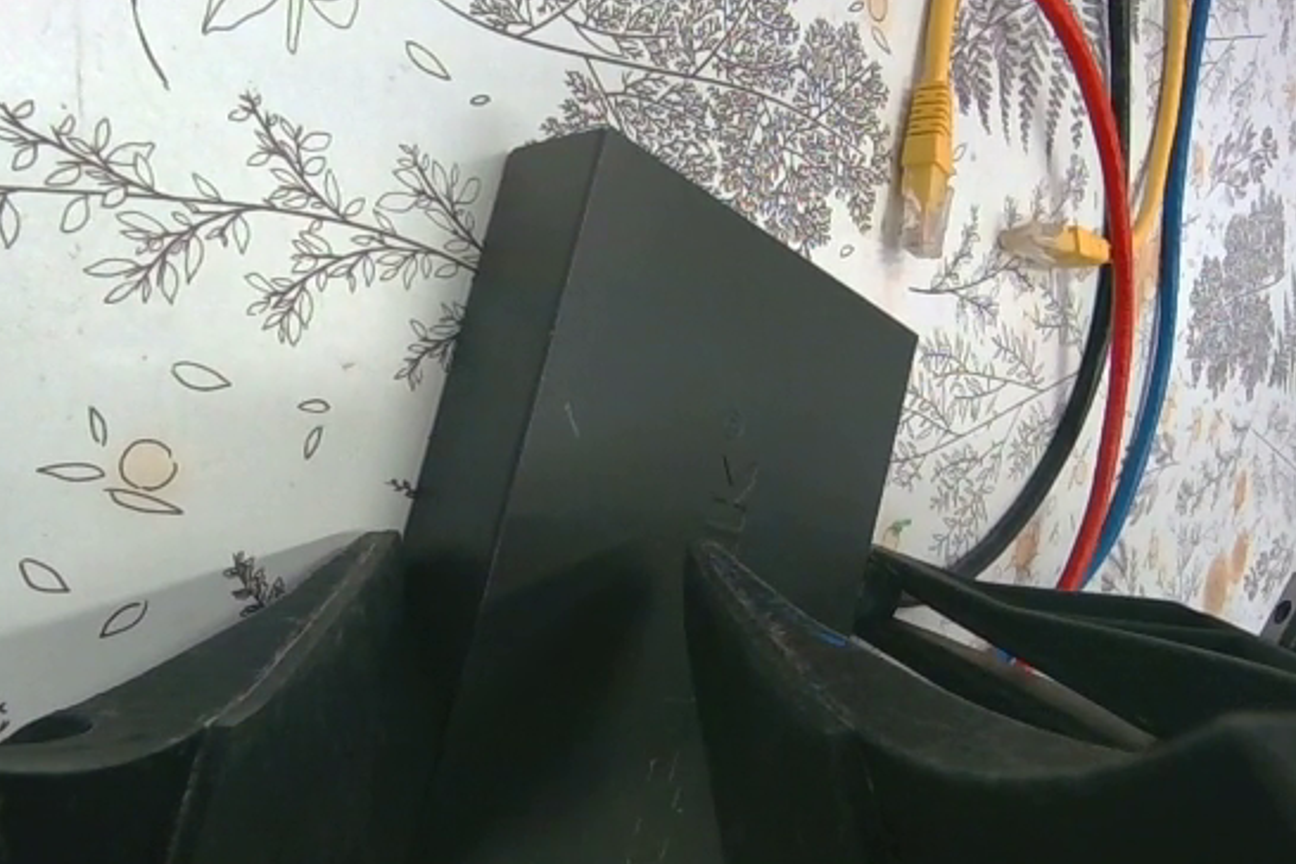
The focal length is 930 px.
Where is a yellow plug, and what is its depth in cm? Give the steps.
Position in the image: (931, 117)
Opposite edges: (923, 257), (929, 82)
Size in the image = √((929 - 923)² + (257 - 82)²) = 175 px
Physical size ≈ 4.5 cm
Distance = focal length · physical size / size in the image = 930 · 4.5 / 175 = 23.9 cm
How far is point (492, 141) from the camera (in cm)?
15.9
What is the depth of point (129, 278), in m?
0.124
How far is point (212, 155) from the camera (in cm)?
12.9
